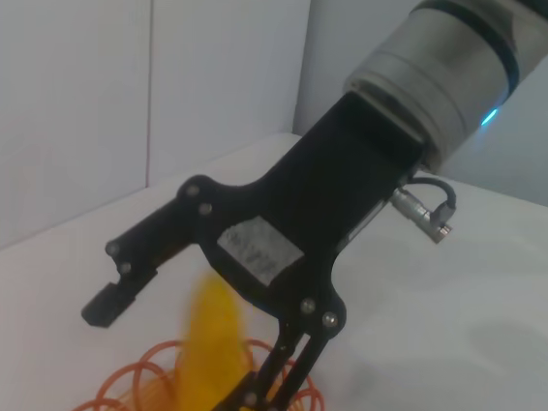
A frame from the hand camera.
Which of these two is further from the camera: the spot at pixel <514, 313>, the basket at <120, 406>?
spot at pixel <514, 313>
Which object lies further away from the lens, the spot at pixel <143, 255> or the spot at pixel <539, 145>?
spot at pixel <539, 145>
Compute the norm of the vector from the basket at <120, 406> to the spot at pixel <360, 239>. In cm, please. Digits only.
36.9
